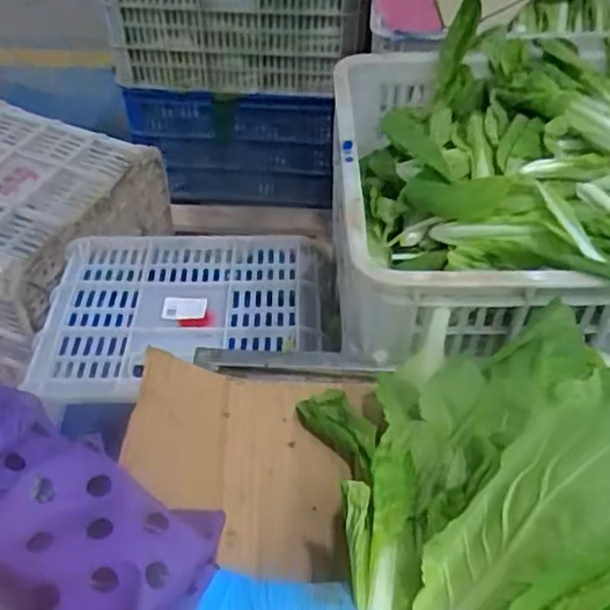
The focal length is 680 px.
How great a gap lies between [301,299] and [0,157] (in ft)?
1.94

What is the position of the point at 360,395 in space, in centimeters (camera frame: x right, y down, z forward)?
(4.7, 7.8, 57.5)

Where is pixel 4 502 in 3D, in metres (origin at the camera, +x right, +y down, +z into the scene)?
(-0.150, 0.098, 0.327)

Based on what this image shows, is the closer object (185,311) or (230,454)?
(230,454)

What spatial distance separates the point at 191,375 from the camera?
0.55m

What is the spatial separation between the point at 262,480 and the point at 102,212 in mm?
706

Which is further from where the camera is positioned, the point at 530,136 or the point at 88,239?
the point at 88,239

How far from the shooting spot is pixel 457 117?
0.78m

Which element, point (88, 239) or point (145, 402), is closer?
point (145, 402)

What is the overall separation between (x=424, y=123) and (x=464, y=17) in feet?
0.44

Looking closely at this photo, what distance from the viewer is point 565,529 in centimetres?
30.0

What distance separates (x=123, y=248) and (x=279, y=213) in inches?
33.88

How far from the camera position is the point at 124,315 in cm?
91.8

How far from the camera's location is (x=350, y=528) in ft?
1.20

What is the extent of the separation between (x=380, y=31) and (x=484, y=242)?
1.950 ft

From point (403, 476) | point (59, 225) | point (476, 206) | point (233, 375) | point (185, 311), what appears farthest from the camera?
point (59, 225)

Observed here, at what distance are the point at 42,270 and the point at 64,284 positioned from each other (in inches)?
2.30

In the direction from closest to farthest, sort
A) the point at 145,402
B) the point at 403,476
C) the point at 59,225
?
the point at 403,476 → the point at 145,402 → the point at 59,225

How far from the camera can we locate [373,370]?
1.904 ft

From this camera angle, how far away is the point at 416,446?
0.41 meters

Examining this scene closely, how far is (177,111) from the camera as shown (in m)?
1.65

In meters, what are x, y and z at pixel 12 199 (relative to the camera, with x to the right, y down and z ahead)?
(-0.453, -0.161, 1.056)

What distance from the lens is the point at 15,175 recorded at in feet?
3.57
